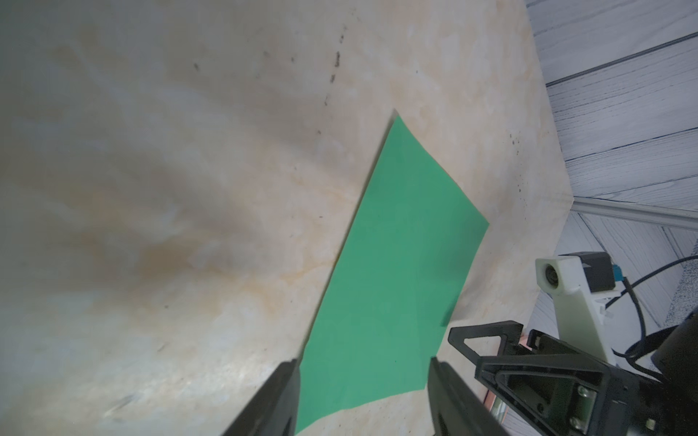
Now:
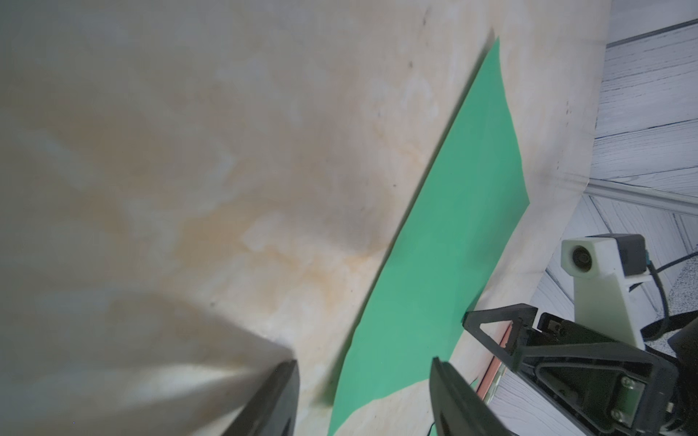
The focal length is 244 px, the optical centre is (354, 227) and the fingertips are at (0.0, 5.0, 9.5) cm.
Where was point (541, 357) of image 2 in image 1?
[500, 365]
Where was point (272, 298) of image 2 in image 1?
[215, 304]
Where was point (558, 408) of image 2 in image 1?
[520, 415]
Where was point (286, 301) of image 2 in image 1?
[228, 307]
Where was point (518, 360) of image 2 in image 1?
[480, 368]
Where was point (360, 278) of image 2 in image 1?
[298, 290]
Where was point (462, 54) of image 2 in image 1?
[369, 118]
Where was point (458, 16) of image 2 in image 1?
[358, 94]
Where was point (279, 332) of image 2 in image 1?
[224, 332]
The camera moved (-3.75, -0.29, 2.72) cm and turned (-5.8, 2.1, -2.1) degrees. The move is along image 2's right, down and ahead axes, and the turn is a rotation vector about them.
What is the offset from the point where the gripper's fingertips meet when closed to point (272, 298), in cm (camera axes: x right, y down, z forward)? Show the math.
Match in image 1: (215, 304)
Lens distortion: small
Corrected for the turn = (215, 304) rotated by (5.8, -2.1, 2.1) degrees = (204, 274)
Shift in x = 204 - 272 = -68 px
Pixels from centre = 204 - 354 = -150 px
Depth = (focal length × move right - pixels from centre × move ahead) / shift = (244 × (-3.75) - (-150) × 2.72) / (-68) = (-915 - (-408)) / (-68) = -507 / (-68) = 7.5 cm
Right of the camera ≈ -2.5 cm
Down from the camera ≈ 2.0 cm
Offset = (right, down, depth) - fingertips = (-2.5, 2.0, 7.5) - (0.0, 5.0, 9.5) = (-2.5, -3.0, -2.0) cm
Between the fingers? no
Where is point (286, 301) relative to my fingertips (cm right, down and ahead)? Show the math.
Match in image 1: (228, 307)
Lens distortion: small
Corrected for the turn = (228, 307) rotated by (5.8, -2.1, 2.1) degrees = (218, 277)
Shift in x = 218 - 286 = -68 px
Pixels from centre = 218 - 354 = -136 px
Depth = (focal length × move right - pixels from centre × move ahead) / shift = (244 × (-3.75) - (-136) × 2.72) / (-68) = (-915 - (-369.92)) / (-68) = -545.08 / (-68) = 8.0 cm
Right of the camera = (x - centre x) × depth / focal length = (286 - 354) × 8.0 / 244 = -2.2 cm
Down from the camera = (y - centre y) × depth / focal length = (301 - 227) × 8.0 / 244 = 2.4 cm
Offset = (right, down, depth) - fingertips = (-2.2, 2.4, 8.0) - (0.0, 5.0, 9.5) = (-2.2, -2.6, -1.5) cm
Between the fingers? no
